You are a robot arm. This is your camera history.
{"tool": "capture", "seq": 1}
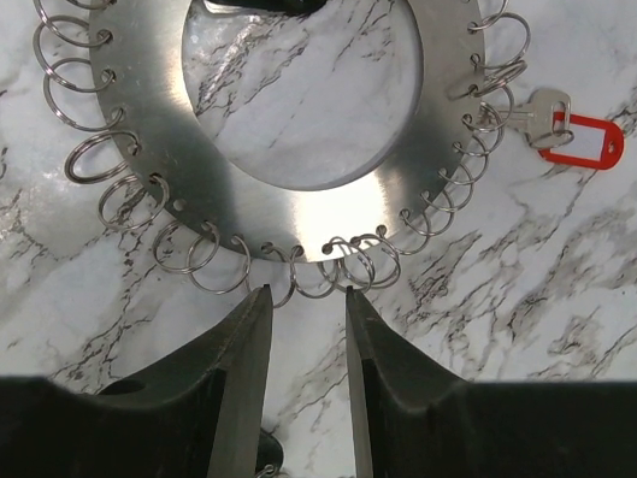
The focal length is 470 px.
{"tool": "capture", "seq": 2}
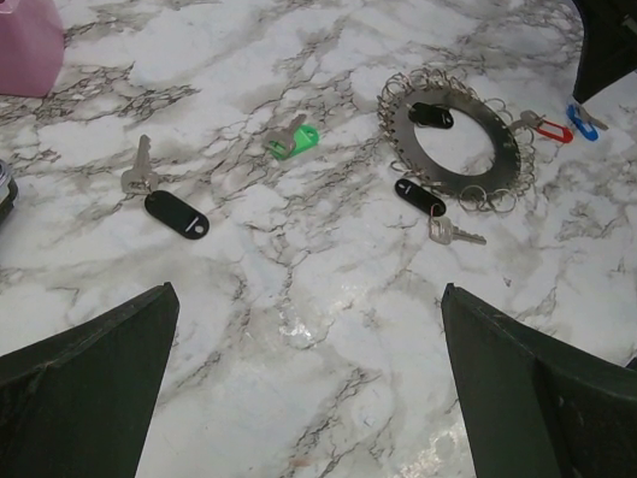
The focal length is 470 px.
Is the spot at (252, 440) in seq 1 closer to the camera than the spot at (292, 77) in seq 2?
Yes
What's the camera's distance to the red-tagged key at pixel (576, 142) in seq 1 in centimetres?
20.8 cm
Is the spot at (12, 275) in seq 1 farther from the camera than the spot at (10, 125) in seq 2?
No
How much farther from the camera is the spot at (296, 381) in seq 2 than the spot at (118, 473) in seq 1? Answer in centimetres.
25.2 cm
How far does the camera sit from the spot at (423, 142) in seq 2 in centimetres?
43.7 cm
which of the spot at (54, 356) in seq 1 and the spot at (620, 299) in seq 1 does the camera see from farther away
The spot at (620, 299) in seq 1
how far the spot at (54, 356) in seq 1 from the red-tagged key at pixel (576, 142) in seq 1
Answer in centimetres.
22.8 cm
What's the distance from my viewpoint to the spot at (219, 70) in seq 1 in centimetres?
15.9 cm
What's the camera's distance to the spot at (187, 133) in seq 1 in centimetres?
15.7 cm
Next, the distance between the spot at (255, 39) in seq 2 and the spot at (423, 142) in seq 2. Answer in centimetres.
18.5 cm
